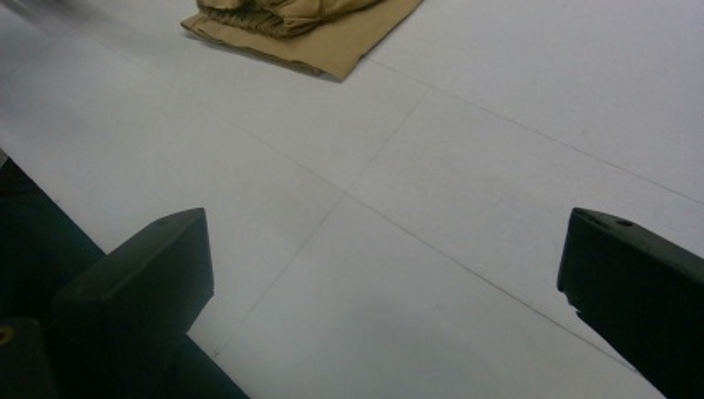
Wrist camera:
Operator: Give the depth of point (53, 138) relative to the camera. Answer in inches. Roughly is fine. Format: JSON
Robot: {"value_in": 10}
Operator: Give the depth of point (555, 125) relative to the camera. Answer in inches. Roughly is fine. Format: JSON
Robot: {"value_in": 8}
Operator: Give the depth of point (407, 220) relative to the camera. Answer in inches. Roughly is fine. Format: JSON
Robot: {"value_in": 8}
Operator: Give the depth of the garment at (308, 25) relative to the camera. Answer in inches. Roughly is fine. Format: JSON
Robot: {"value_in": 10}
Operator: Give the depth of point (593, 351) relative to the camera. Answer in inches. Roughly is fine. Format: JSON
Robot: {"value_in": 6}
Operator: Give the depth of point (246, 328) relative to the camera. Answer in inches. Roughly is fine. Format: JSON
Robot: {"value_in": 7}
